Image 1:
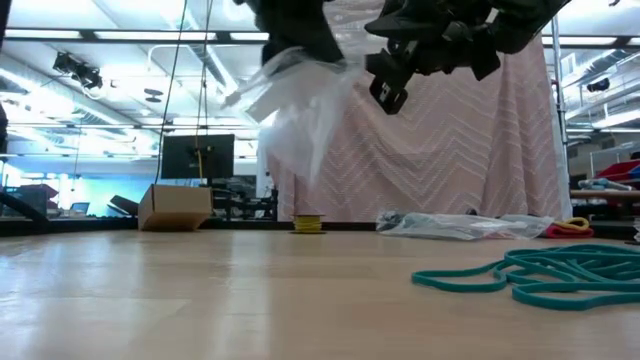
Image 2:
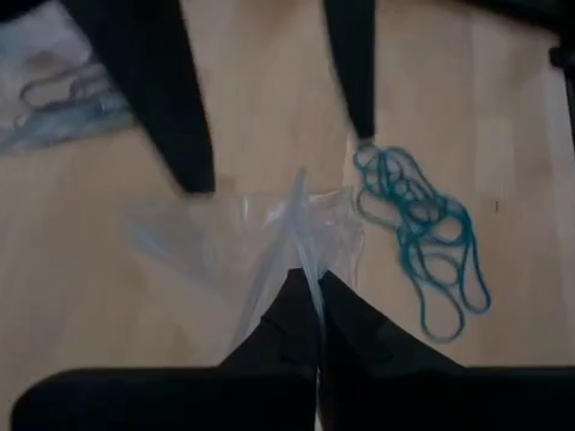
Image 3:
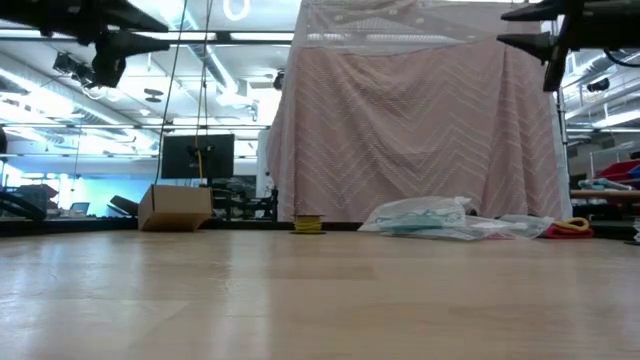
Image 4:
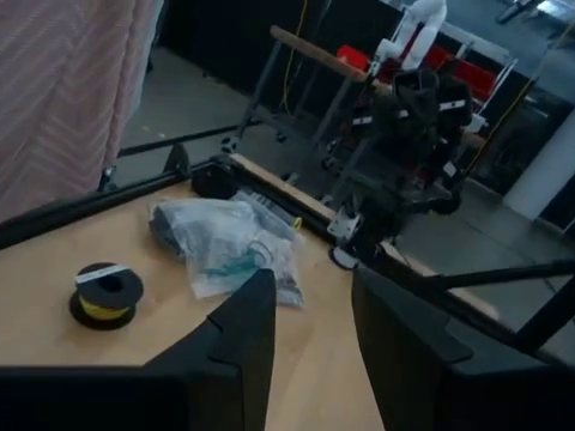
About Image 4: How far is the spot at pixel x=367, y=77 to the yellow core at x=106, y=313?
109.9 inches
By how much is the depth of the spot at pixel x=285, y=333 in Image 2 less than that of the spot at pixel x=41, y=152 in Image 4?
47.2 inches
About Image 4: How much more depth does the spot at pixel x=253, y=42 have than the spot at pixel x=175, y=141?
80.1 inches
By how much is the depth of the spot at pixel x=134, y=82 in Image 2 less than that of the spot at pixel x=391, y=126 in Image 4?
20.9 inches
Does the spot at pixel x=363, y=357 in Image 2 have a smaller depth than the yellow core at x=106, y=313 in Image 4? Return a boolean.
true
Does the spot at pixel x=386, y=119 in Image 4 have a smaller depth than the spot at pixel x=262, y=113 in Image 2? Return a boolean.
false
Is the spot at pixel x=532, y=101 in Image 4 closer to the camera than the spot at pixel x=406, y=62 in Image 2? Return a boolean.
false
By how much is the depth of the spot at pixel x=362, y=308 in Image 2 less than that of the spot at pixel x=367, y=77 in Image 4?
108.2 inches
